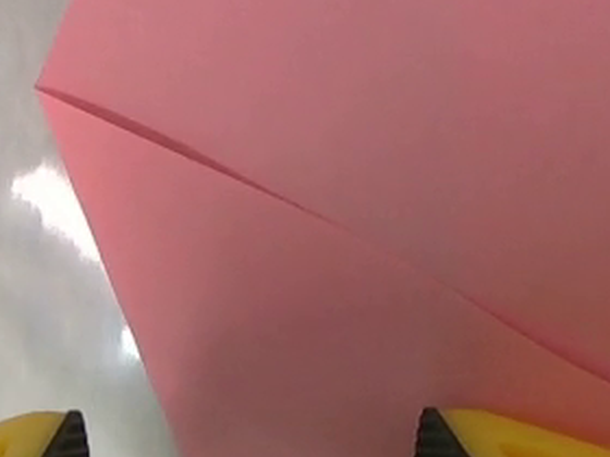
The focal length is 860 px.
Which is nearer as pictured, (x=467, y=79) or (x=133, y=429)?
(x=467, y=79)

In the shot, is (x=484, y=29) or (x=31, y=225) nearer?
(x=484, y=29)

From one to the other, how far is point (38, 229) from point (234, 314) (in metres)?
0.029

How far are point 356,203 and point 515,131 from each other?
0.019 m

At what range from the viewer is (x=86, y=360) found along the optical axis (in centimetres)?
11.2

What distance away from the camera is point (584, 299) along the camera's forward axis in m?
0.092

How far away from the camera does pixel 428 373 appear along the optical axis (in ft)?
0.323

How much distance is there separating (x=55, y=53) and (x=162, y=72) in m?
0.015

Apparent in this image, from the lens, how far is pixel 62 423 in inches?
3.41

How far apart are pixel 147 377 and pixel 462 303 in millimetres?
41

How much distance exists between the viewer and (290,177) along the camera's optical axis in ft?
0.324

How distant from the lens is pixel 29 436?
3.30 inches

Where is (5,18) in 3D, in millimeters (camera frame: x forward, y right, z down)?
(106, -39, -27)

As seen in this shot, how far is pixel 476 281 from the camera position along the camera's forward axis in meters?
0.095

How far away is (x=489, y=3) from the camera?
3.49 inches

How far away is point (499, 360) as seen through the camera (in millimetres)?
96

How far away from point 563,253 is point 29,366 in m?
0.070

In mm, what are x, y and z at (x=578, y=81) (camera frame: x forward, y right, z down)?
(88, 28, -15)

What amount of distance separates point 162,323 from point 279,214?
0.021 metres

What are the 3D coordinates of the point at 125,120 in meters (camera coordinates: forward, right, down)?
(0.104, -0.022, -0.013)
